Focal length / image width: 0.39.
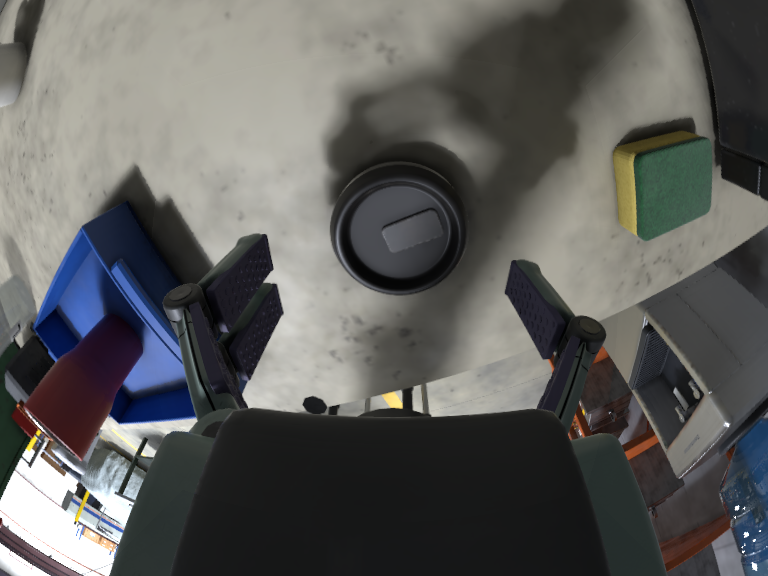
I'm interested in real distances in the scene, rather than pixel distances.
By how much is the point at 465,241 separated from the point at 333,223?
75 mm

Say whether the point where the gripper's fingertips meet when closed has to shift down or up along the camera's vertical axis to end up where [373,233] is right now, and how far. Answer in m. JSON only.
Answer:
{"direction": "up", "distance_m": 0.028}

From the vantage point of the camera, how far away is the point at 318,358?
0.258m

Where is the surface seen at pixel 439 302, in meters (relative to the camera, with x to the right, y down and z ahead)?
(0.042, 0.011, 0.222)

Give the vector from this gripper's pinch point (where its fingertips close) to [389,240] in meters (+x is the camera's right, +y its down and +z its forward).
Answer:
(0.000, -0.024, 0.037)

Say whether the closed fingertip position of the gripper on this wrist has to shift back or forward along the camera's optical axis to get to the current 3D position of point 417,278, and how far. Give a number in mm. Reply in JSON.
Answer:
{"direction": "forward", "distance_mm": 52}

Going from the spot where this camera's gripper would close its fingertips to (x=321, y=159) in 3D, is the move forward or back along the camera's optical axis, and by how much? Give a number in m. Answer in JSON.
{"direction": "forward", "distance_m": 0.035}

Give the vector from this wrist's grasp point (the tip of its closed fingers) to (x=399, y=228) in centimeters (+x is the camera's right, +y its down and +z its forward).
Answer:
(0.5, -3.0, 3.3)

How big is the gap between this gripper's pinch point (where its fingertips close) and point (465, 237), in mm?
58

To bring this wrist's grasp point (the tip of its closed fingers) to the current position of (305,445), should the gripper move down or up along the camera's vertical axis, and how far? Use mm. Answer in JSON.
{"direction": "down", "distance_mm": 16}

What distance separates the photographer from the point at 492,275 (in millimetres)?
209

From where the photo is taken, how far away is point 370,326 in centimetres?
23.6

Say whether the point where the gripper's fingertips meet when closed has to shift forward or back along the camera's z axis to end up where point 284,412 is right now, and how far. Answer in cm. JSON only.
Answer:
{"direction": "back", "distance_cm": 10.9}

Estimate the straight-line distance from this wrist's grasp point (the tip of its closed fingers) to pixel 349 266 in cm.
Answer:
4.8

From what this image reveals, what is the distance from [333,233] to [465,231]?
0.243ft

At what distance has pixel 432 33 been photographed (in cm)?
12.4

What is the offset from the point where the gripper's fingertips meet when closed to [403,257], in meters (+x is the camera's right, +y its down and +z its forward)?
(0.008, -0.015, 0.046)

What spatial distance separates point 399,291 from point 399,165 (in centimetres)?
7.5

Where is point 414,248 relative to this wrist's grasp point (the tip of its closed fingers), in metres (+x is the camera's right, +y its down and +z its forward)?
(0.015, -0.020, 0.043)

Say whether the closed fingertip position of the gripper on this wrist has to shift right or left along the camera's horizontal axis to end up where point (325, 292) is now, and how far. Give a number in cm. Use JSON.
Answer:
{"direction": "left", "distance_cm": 4.7}
